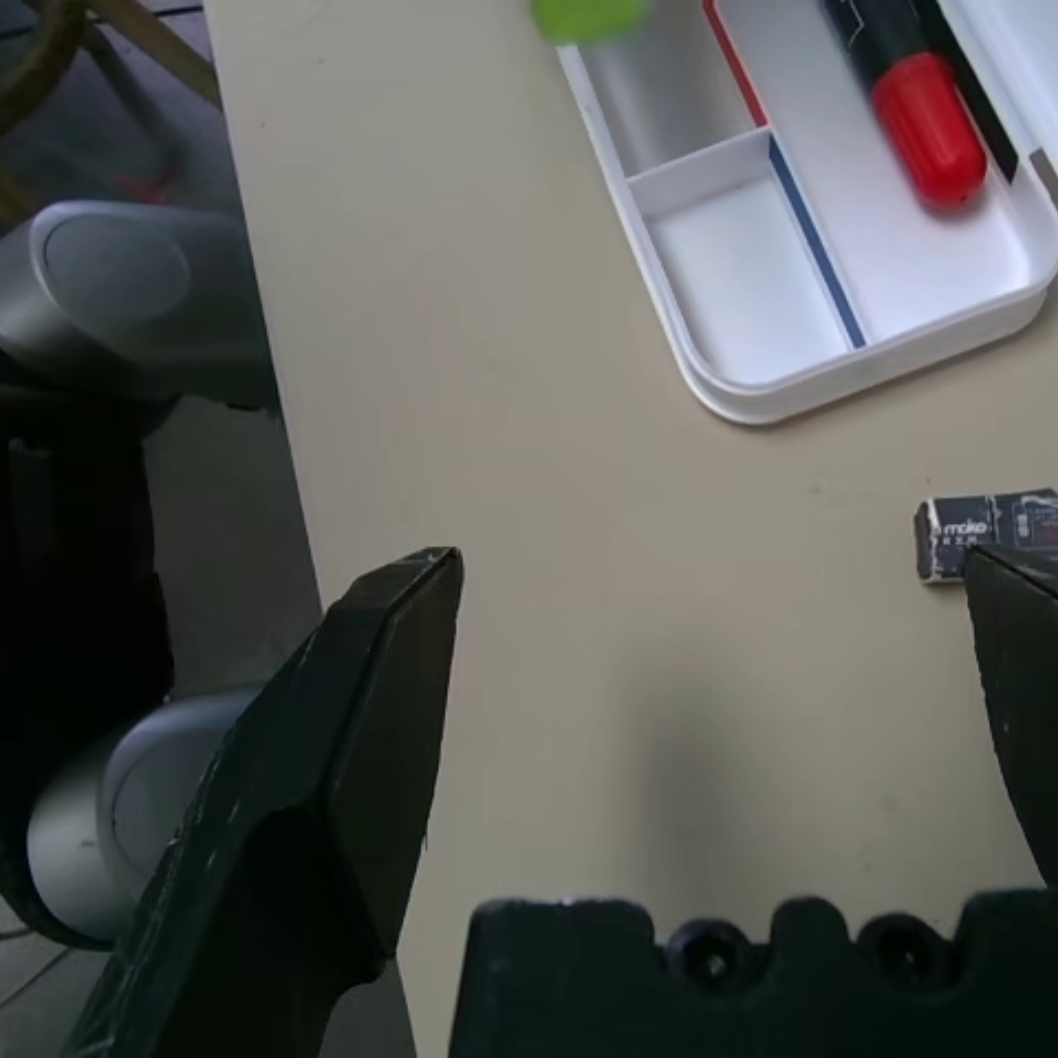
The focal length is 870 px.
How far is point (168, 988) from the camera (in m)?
0.06
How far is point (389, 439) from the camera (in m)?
0.21
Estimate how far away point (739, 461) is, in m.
0.20
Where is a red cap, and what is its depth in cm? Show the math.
Location: (920, 111)
Edges: (899, 63), (968, 201)
Apparent size = √((968 - 899)² + (201 - 63)²) = 154 px
Real size ≈ 3.6 cm
Distance = focal length · real size / apparent size = 870 · 3.6 / 154 = 20.3 cm
